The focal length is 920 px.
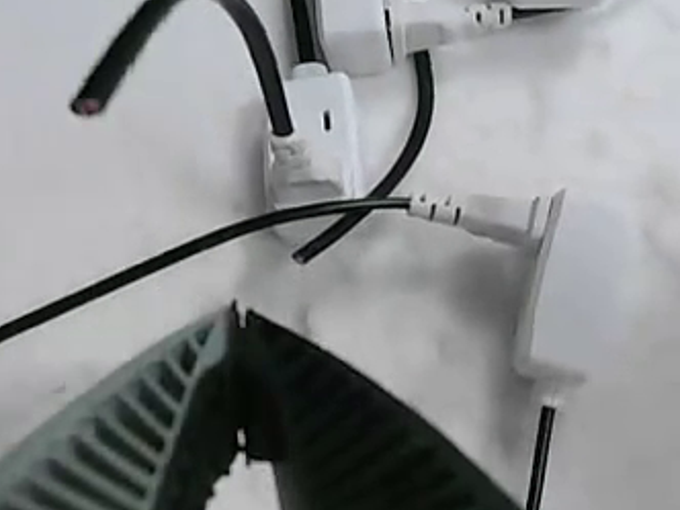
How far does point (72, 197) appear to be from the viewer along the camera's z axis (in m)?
0.31

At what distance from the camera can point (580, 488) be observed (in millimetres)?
254

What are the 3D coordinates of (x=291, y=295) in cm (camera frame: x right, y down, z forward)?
(-1.5, 1.2, 28.4)

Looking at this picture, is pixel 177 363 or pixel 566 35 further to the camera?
pixel 566 35

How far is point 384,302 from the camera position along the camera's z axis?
279 mm

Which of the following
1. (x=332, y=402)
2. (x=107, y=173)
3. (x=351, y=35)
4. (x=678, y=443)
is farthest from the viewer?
(x=107, y=173)

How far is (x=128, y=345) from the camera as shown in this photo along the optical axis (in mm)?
287

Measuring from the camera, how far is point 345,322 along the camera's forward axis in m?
0.28

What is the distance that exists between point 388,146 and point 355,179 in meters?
0.03

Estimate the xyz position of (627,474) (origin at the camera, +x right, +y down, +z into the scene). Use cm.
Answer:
(7.5, 5.7, 25.3)

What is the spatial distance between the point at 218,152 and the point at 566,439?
0.454 feet

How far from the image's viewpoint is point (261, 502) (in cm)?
26.6

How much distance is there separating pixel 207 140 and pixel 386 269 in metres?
0.08

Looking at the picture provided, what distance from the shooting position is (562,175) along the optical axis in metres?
0.28

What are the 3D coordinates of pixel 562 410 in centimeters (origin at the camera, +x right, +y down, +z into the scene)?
(6.0, 4.2, 26.1)

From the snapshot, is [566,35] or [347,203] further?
[566,35]

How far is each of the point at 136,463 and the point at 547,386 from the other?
0.579 ft

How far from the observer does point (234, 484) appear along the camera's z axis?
0.880ft

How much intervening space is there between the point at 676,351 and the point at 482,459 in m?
0.06

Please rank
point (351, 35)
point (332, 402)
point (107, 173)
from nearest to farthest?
point (332, 402), point (351, 35), point (107, 173)

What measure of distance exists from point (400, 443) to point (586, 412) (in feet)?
0.55

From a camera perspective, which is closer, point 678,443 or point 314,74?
point 678,443

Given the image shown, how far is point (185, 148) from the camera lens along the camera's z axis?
30.6 centimetres
